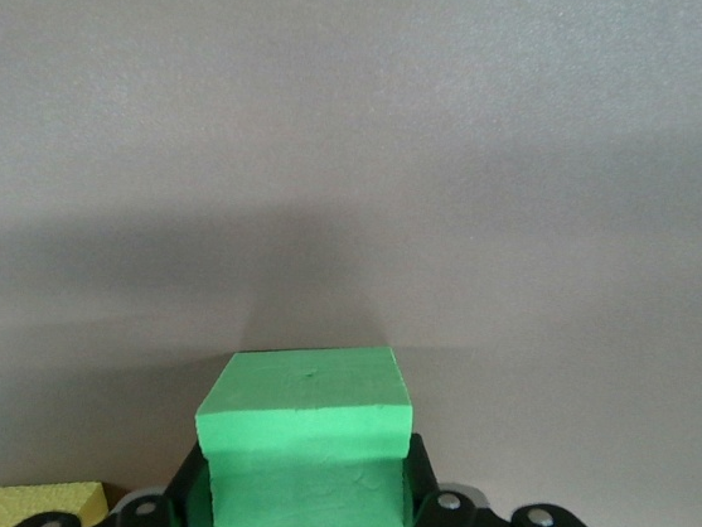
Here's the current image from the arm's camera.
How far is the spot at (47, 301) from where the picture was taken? 7.4 in
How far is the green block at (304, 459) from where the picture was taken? 5.2 in
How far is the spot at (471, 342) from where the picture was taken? 7.4 in
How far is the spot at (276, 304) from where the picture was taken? 7.3 in
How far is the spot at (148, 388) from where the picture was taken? 7.7 in
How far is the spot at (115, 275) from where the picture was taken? 7.3 in
